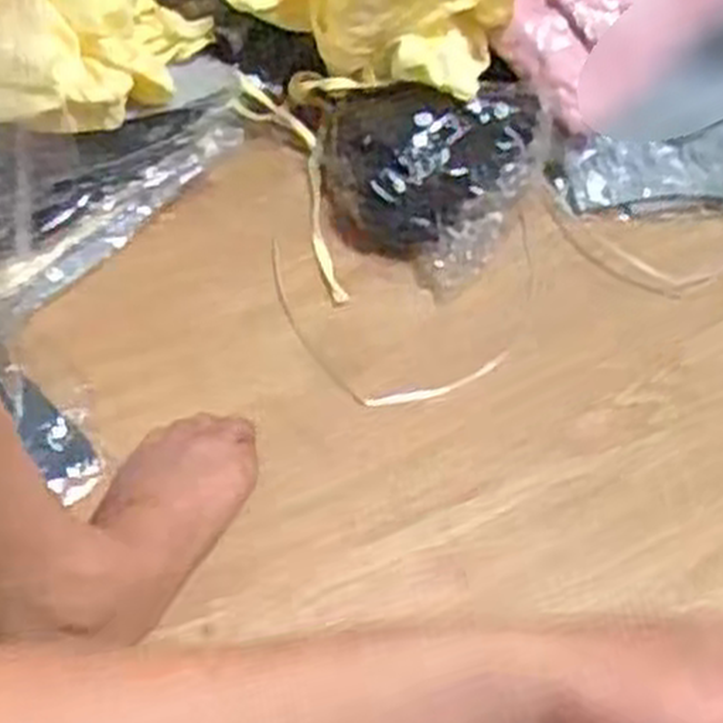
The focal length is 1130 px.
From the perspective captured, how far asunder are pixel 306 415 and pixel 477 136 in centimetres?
23.9

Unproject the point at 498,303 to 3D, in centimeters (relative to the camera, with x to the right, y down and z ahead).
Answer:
(9.9, -4.2, 82.6)

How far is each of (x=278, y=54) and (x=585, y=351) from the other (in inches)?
13.01

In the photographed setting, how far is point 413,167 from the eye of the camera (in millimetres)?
815

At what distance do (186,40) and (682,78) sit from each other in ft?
1.266

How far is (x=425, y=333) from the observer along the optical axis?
0.820 m

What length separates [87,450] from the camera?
29.33 inches

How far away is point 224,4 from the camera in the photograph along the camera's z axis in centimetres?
84.6

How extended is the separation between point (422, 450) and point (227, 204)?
254mm

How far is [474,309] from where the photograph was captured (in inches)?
32.57

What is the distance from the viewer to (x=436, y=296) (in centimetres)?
84.2

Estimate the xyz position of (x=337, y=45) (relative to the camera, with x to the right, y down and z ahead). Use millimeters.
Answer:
(-18, -237, 838)

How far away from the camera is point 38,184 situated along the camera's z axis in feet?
2.514

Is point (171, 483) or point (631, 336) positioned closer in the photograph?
point (171, 483)

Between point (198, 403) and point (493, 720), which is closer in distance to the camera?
point (493, 720)

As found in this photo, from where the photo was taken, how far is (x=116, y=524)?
2.076ft

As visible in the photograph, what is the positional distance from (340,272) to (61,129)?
0.226 meters

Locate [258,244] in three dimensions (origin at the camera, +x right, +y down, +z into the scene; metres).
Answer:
(-0.079, -0.090, 0.852)

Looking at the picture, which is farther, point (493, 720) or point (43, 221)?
point (43, 221)

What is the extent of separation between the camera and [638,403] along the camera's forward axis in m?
0.798

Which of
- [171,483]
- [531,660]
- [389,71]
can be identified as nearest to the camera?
[531,660]

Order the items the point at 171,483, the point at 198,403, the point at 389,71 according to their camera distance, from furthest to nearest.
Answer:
the point at 389,71
the point at 198,403
the point at 171,483

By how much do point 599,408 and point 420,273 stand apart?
16.2cm
